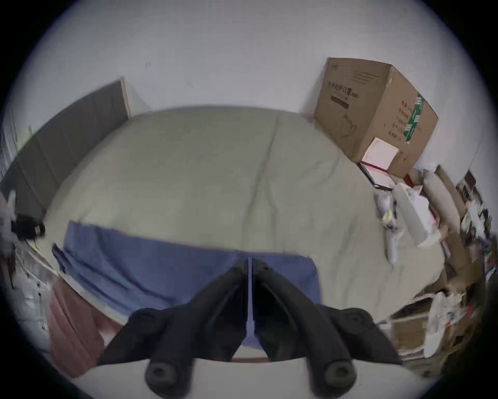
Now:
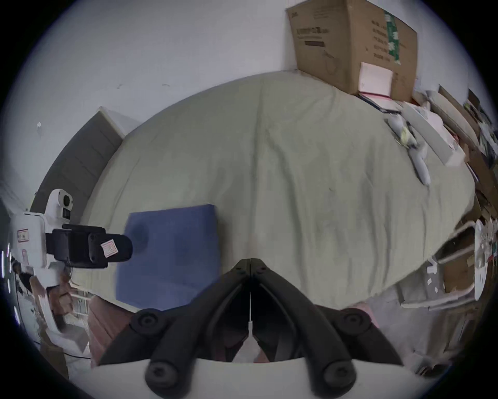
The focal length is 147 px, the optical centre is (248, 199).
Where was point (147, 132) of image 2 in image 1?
[154, 125]
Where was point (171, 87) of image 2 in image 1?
[194, 90]
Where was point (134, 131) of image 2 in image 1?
[142, 116]
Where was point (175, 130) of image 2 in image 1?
[183, 140]
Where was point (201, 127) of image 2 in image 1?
[209, 149]
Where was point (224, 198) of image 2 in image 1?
[214, 236]
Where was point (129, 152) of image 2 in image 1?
[131, 138]
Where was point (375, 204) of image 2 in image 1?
[340, 276]
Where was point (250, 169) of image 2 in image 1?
[244, 216]
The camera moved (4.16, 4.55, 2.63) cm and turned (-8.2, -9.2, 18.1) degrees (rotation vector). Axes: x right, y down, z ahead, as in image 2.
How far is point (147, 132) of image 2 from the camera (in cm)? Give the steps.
Match in image 1: (154, 125)
Lens distortion: too large to triangulate
Depth by eye: about 65.2 cm
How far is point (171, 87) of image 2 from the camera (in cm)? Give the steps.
Match in image 1: (194, 90)
Lens distortion: too large to triangulate
Depth by eye: about 74.9 cm
